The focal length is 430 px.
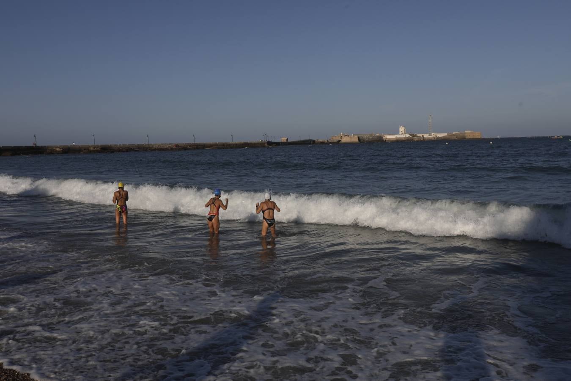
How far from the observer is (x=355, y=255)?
34.4 ft

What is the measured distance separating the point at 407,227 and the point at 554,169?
20.0m

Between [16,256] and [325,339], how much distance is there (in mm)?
8112

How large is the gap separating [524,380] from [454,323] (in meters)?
1.57

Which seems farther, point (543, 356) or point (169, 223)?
point (169, 223)

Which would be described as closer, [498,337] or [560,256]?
[498,337]

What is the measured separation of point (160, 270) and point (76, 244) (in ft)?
12.9

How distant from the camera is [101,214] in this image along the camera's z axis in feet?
59.2

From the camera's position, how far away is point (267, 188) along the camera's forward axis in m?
24.3

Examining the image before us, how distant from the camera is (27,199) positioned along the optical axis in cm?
2455

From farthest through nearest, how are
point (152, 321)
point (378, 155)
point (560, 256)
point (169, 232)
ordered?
point (378, 155), point (169, 232), point (560, 256), point (152, 321)

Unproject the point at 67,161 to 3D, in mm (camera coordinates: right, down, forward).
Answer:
(-36381, -4844, 71875)

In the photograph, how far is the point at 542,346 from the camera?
5414 millimetres

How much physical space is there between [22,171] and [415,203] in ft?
157

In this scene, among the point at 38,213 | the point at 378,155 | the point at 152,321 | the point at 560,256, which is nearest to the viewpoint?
the point at 152,321

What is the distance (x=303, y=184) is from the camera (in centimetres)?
2598

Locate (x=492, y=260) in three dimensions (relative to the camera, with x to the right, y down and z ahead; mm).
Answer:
(4741, 1603, 9844)

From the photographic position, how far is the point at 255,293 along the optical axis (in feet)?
24.6

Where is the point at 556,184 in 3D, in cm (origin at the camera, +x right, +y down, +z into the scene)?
(1326, -30, 2105)

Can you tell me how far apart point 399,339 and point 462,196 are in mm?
13855

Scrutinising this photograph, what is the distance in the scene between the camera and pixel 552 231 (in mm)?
11664

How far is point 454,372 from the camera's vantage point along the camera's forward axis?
4.79m

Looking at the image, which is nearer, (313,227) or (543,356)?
(543,356)
